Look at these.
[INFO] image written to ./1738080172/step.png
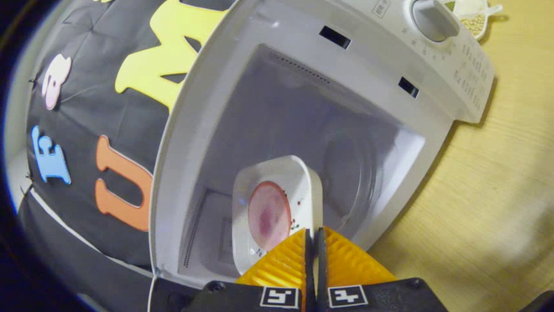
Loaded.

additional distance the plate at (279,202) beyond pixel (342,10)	0.091 meters.
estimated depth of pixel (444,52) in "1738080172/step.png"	0.095 meters.
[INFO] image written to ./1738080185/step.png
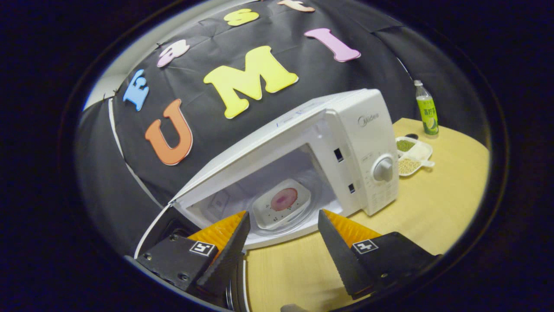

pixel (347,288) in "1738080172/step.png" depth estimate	0.064 meters.
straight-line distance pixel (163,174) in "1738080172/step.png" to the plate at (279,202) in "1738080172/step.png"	0.104 meters.
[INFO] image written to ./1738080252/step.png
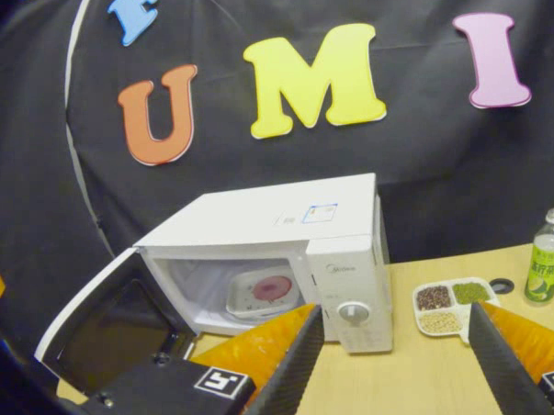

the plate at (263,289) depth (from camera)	0.635 meters.
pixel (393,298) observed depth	0.539 meters.
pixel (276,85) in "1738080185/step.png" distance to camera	0.508 meters.
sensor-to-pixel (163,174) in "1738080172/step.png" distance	0.142 meters.
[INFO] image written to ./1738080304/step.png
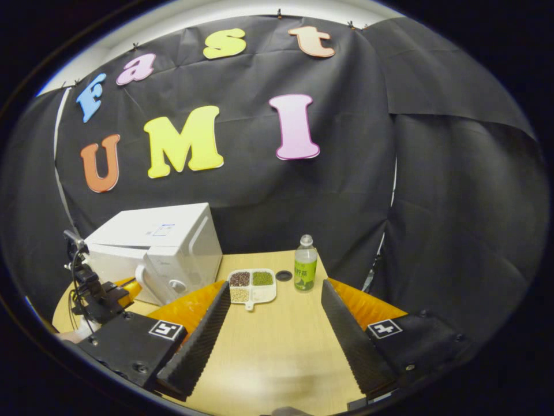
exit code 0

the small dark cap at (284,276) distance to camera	0.584 meters.
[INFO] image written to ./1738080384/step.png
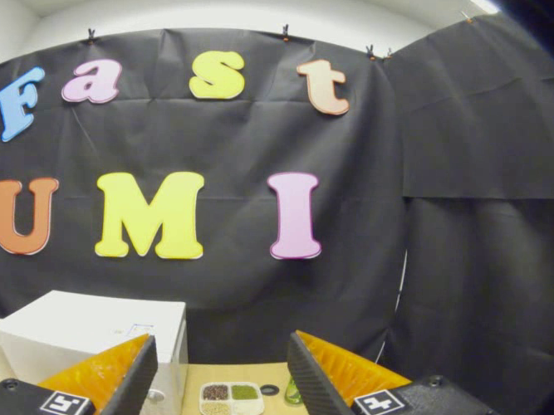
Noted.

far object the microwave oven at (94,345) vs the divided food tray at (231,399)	The divided food tray.
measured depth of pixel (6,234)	0.602 meters.
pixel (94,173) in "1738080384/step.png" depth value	0.728 meters.
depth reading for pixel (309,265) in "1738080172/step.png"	0.096 meters.
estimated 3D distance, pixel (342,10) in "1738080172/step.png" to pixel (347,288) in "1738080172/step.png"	0.165 meters.
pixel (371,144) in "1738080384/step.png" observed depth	0.962 meters.
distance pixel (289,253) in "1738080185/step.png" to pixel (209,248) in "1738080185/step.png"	0.266 meters.
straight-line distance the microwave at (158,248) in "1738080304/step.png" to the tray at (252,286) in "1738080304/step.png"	0.316 meters.
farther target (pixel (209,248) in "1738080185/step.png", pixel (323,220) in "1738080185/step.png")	Pixel (323,220) in "1738080185/step.png".
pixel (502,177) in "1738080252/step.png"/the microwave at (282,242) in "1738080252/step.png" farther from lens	Pixel (502,177) in "1738080252/step.png".
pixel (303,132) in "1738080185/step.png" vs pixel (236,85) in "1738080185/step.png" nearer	Pixel (303,132) in "1738080185/step.png".
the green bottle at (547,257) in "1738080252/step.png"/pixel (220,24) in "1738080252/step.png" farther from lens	Pixel (220,24) in "1738080252/step.png".
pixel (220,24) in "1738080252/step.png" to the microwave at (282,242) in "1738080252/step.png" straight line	0.734 meters.
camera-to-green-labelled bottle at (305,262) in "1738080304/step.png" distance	0.448 meters.
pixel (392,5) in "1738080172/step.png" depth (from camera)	0.080 meters.
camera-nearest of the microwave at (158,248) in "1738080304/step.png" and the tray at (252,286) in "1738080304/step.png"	The microwave.
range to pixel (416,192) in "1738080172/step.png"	0.199 meters.
